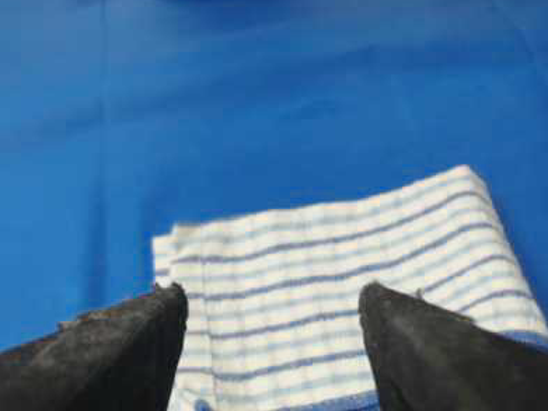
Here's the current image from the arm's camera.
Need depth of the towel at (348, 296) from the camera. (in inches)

Around 17 in

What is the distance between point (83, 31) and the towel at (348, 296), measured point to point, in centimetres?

Around 37 cm

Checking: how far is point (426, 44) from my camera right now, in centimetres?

Around 62 cm

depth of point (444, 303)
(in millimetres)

Around 413 mm

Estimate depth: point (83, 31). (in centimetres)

Around 70 cm

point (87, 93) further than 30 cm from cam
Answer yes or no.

Yes

